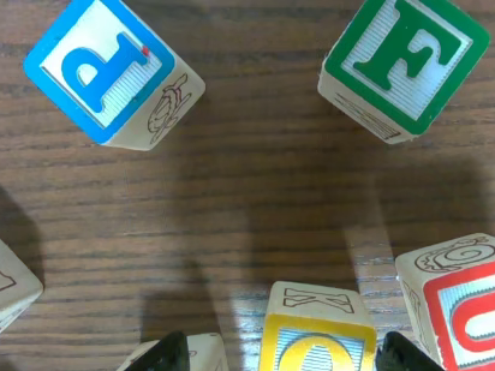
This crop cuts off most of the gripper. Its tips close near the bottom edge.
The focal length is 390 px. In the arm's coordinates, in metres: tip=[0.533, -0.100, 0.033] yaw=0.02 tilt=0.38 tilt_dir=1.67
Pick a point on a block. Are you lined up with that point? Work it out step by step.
Block: at (102, 65)
Where the gripper would land: (277, 346)
Error right in the picture ≈ -0.044 m
Error up in the picture ≈ 0.070 m
Picture right, in the arm's axes = (cos(yaw), sin(yaw)) = (cos(0.02), sin(0.02)) = (1.000, 0.020)
Picture up, in the arm's axes = (-sin(yaw), cos(yaw)) = (-0.020, 1.000)
Move = error right × picture right + error up × picture up = -0.044 × (1.000, 0.020) + 0.070 × (-0.020, 1.000) = (-0.045, 0.069) m
Target = tip + move = (0.533, -0.100) + (-0.045, 0.069) = (0.488, -0.031) m
Length of the move = √((-0.045)² + 0.069²) = 0.082 m
Lined up (within 0.02 m)? 0.082 ≥ 0.02, so no
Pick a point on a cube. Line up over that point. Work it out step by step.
Cube: at (410, 48)
Where the gripper would land: (277, 346)
Error right in the picture ≈ 0.030 m
Error up in the picture ≈ 0.073 m
Picture right, in the arm's axes = (cos(yaw), sin(yaw)) = (cos(0.02), sin(0.02)) = (1.000, 0.020)
Picture up, in the arm's axes = (-sin(yaw), cos(yaw)) = (-0.020, 1.000)
Move = error right × picture right + error up × picture up = 0.030 × (1.000, 0.020) + 0.073 × (-0.020, 1.000) = (0.029, 0.074) m
Target = tip + move = (0.533, -0.100) + (0.029, 0.074) = (0.562, -0.026) m
Length of the move = √(0.029² + 0.074²) = 0.079 m
Lined up already (within 0.02 m)? 0.079 ≥ 0.02, so no
